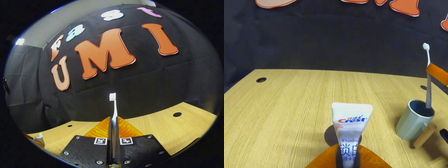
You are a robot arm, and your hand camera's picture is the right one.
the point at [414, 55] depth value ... 0.657 m
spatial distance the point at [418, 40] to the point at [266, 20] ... 0.878 m
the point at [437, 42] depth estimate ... 0.570 m
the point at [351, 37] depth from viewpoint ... 0.603 m
